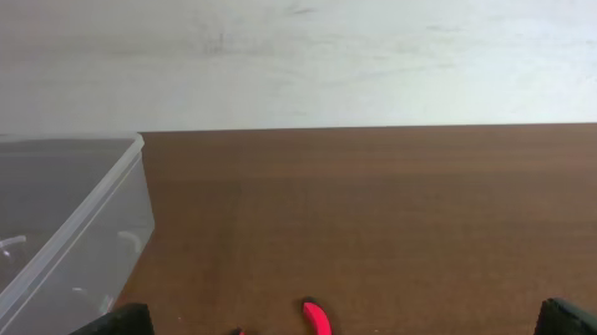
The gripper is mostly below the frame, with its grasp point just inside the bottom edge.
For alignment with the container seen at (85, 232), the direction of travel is left.
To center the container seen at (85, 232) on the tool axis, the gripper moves 18 cm to the left and 8 cm down.
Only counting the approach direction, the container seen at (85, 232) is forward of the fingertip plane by 16 cm.
